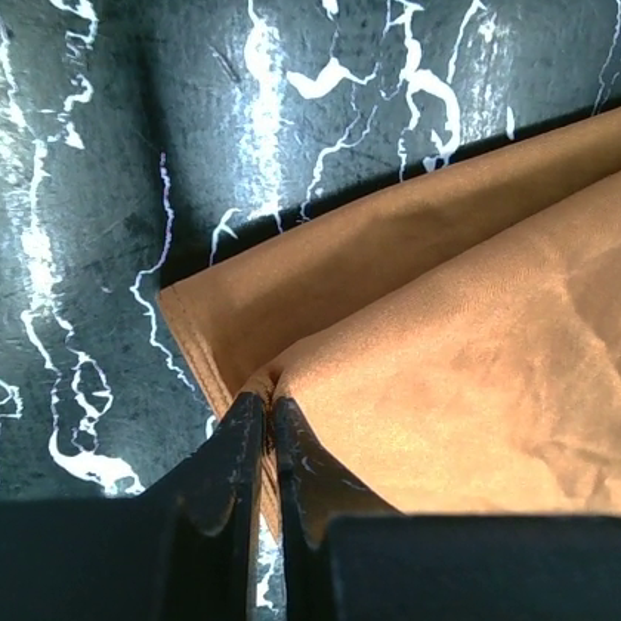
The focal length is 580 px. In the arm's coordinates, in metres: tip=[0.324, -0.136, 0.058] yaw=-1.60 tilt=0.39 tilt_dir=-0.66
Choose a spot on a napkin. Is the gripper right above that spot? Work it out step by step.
Napkin: pixel (515, 358)
Going straight down, the gripper lands at: (243, 329)
Gap right in the image: about 0.105 m
Gap up in the image: about -0.027 m
Image right, in the arm's axes = (cos(yaw), sin(yaw)) = (cos(-1.60), sin(-1.60)) = (-0.029, -1.000)
Image up, in the arm's axes = (-sin(yaw), cos(yaw)) = (1.000, -0.029)
Move = gap right * image right + gap up * image up = 0.105 * (-0.029, -1.000) + (-0.027) * (1.000, -0.029) = (-0.030, -0.104) m
New position = tip + move = (0.324, -0.136) + (-0.030, -0.104) = (0.294, -0.240) m
Length of the move = sqrt((-0.030)^2 + (-0.104)^2) = 0.108 m
Lined up (within 0.02 m)? 0.108 >= 0.02, so no
